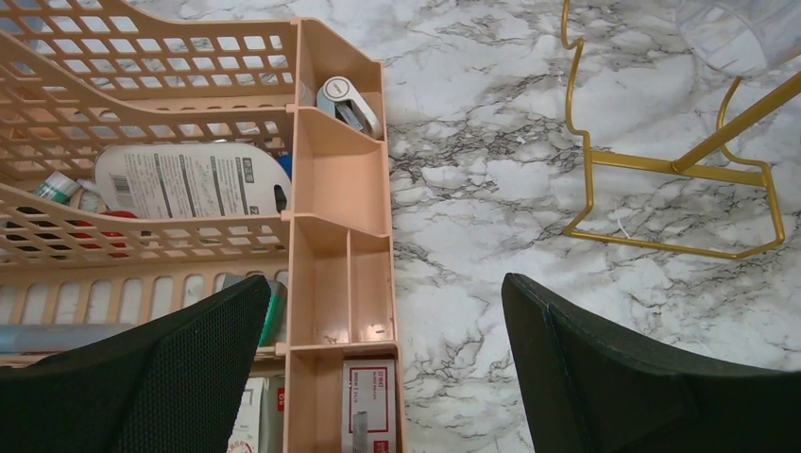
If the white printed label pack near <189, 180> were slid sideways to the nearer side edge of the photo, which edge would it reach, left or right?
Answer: left
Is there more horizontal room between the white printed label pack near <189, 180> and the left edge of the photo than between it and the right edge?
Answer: no
